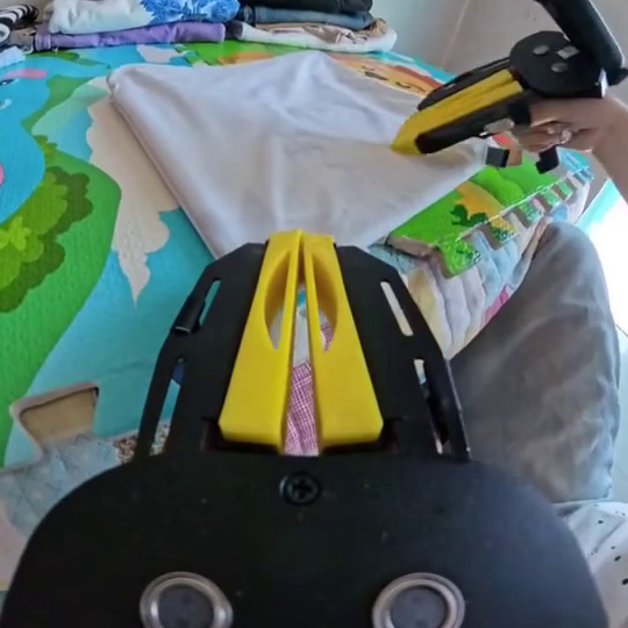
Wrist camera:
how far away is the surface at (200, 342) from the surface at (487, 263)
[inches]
11
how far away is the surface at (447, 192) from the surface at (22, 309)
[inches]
12
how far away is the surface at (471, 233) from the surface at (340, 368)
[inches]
9
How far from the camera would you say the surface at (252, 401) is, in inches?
3
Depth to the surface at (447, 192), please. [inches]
10
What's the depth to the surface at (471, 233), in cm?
25
